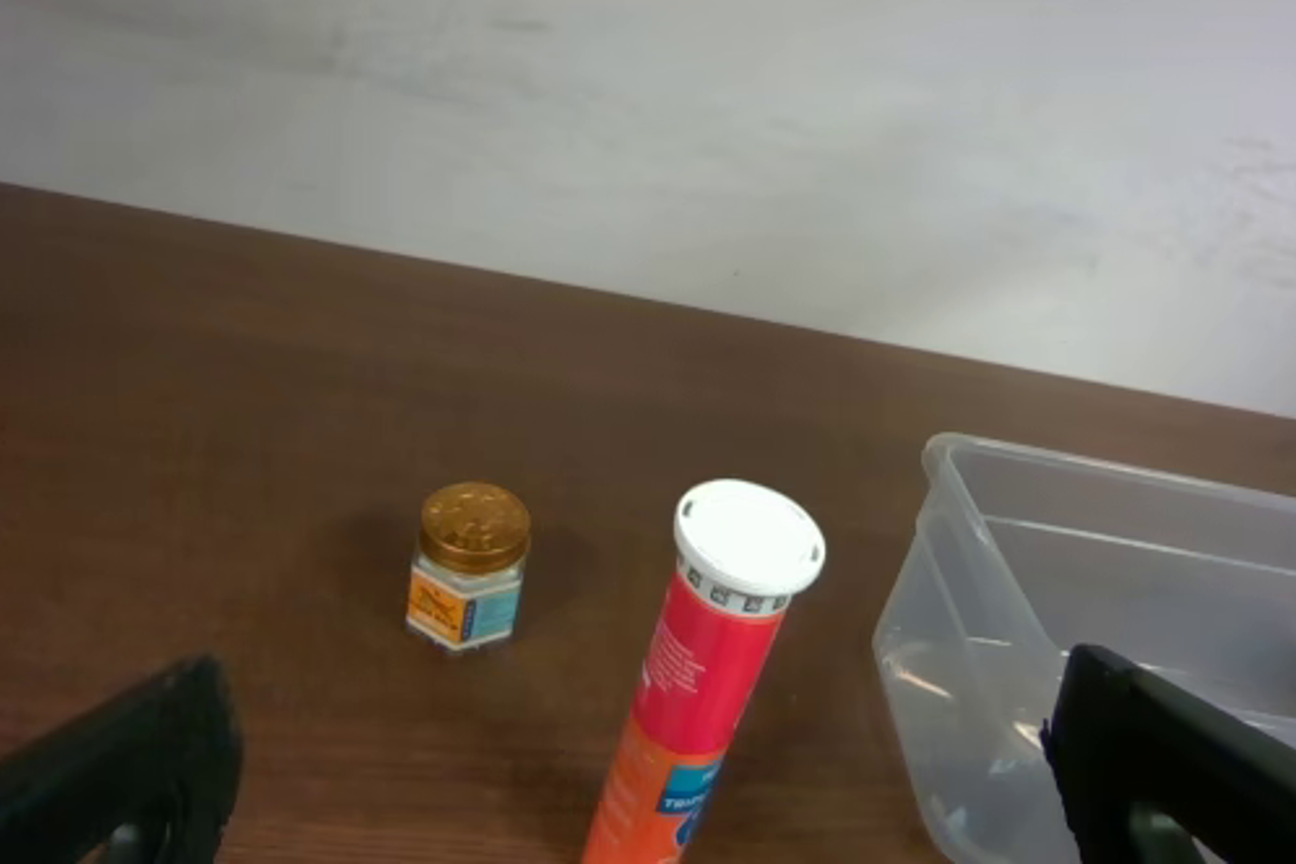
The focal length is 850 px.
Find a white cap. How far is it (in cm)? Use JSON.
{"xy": [750, 540], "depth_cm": 18.0}
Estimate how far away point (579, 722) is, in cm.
30.1
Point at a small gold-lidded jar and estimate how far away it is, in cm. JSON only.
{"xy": [474, 516], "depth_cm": 30.0}
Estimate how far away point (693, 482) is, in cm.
44.7
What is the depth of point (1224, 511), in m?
0.342
